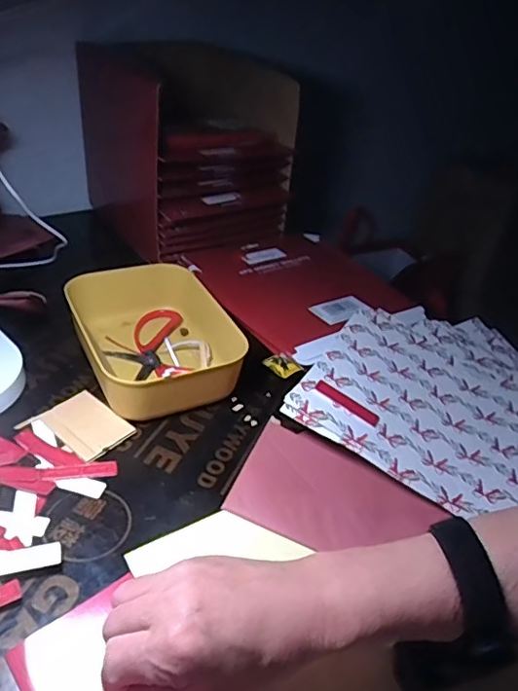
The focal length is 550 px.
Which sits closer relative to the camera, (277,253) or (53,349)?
(53,349)

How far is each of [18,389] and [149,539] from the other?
19.6 centimetres

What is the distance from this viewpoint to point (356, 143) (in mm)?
1219

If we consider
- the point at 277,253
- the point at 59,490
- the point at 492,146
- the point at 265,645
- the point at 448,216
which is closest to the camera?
the point at 265,645

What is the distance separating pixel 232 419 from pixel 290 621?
9.58 inches

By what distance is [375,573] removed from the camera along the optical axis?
0.297 meters

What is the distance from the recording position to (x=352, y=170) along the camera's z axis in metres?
1.274

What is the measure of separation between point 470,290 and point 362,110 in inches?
18.54

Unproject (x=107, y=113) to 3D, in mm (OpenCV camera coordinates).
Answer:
(-195, -299, 702)

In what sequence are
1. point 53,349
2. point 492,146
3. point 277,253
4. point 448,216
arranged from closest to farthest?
point 53,349 < point 277,253 < point 492,146 < point 448,216

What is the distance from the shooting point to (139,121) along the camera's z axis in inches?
26.34

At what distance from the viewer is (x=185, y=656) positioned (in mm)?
264

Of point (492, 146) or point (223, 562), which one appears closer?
point (223, 562)

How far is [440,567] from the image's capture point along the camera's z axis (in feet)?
0.963

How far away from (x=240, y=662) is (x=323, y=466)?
0.203 m

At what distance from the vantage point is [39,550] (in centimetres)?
37.3

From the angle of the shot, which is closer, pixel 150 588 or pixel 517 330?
pixel 150 588

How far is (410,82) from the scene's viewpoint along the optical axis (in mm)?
1028

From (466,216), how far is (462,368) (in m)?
0.707

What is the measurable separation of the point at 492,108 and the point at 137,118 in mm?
683

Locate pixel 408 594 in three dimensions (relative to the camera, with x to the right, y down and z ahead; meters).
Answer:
(0.079, 0.131, 0.288)

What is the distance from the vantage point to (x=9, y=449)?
451 mm

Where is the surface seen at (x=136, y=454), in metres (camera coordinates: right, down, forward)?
(-0.104, 0.092, 0.464)
